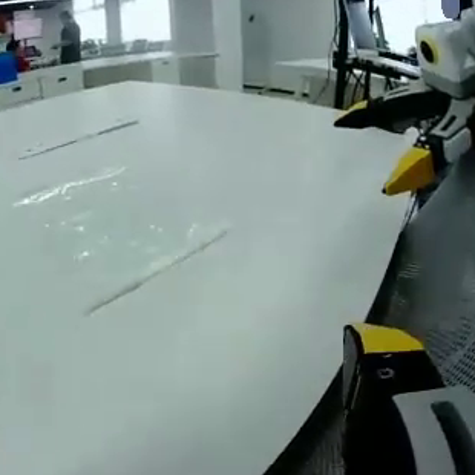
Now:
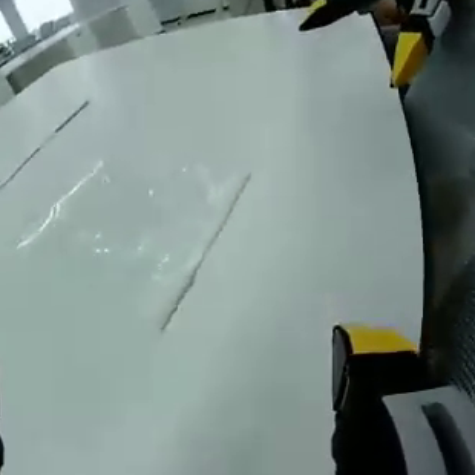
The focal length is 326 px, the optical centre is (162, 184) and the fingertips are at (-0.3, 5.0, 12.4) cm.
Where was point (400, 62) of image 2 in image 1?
[399, 171]
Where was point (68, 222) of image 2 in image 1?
[65, 204]
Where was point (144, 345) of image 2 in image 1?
[69, 318]
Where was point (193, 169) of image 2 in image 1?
[190, 207]
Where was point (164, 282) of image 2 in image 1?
[112, 279]
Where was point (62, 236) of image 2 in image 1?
[53, 214]
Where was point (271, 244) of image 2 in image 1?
[217, 288]
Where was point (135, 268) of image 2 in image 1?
[95, 261]
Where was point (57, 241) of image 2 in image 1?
[47, 216]
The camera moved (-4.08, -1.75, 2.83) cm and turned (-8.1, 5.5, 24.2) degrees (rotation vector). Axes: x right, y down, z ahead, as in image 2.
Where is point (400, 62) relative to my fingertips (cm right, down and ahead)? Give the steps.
Same point in image 1: (399, 171)
Lens distortion: too large to triangulate
Depth by eye ≈ 18.2 cm
Right of the camera ≈ 17.8 cm
Down from the camera ≈ -9.2 cm
From the fingertips = (right, down, depth) − fingertips = (17.8, -9.2, 18.2) − (-0.3, 5.0, 12.4) = (18.1, -14.2, 5.8) cm
Between the fingers? no
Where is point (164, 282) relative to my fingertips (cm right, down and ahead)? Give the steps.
Same point in image 1: (112, 279)
Lens distortion: small
Corrected for the turn = (112, 279) rotated by (8.1, -5.5, -24.2) degrees = (116, 251)
Disparity in x = 116 − 164 = -48 px
Pixels from centre = 116 − 162 = -46 px
Depth = (focal length × move right − pixels from centre × move ahead) ÷ disparity = (326 × (-4.08) − (-46) × 2.83) ÷ (-48) = (-1330.08 − (-130.18)) ÷ (-48) = -1199.9 ÷ (-48) = 25.0 cm
Right of the camera ≈ 0.2 cm
Down from the camera ≈ 7.7 cm
From the fingertips = (right, down, depth) − fingertips = (0.2, 7.7, 25.0) − (-0.3, 5.0, 12.4) = (0.5, 2.7, 12.6) cm
Between the fingers? no
